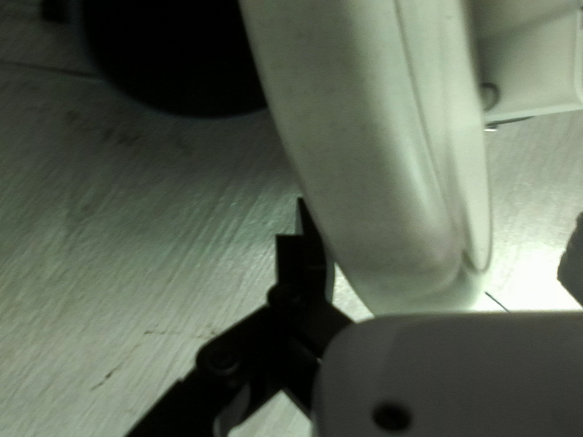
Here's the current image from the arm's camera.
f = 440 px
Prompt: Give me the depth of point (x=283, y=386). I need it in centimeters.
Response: Approximately 11 centimeters.

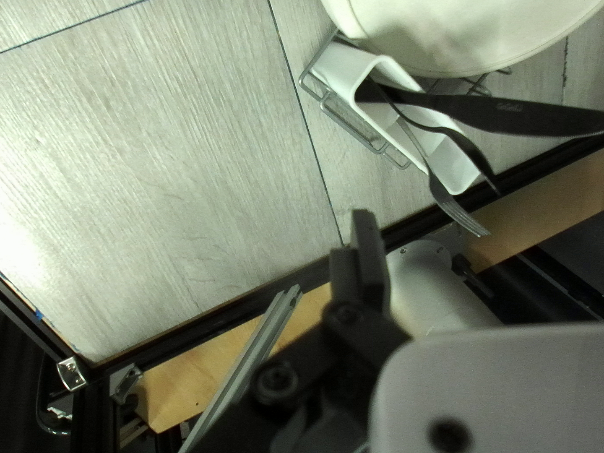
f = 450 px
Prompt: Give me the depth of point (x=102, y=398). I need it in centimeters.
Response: Approximately 47 centimeters.

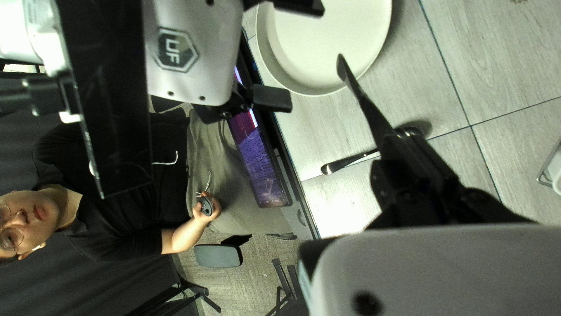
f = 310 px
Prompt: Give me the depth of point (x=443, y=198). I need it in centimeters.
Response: Approximately 12 centimeters.

